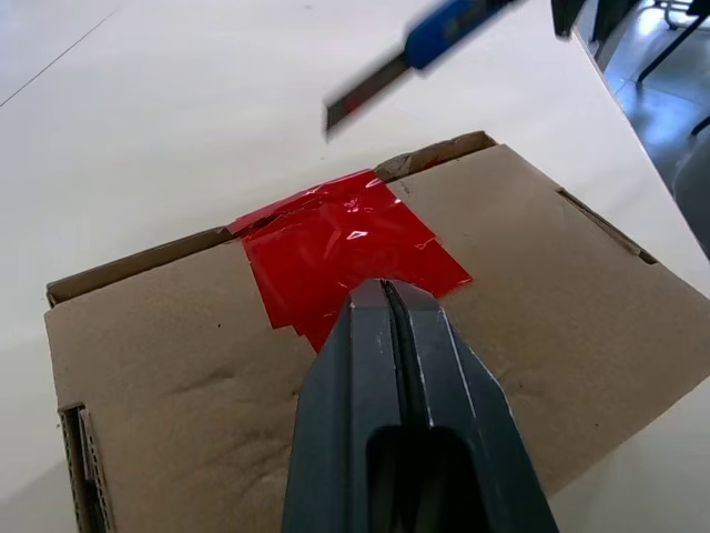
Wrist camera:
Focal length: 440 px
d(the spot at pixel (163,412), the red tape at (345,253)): 5.9 centimeters
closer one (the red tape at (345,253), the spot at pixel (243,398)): The spot at pixel (243,398)
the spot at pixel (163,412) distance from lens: 9.1 centimeters
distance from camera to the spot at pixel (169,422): 9.0 centimeters
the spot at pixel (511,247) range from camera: 12.6 centimeters
